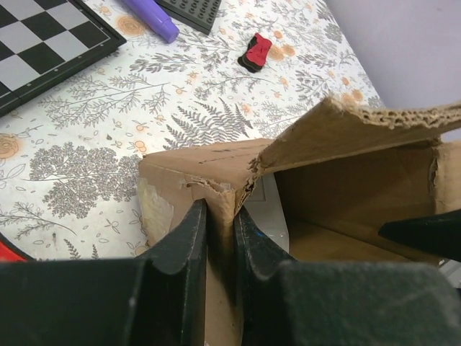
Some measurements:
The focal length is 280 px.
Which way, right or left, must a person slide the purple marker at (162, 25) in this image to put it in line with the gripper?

right

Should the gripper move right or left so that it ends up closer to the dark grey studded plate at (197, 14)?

left

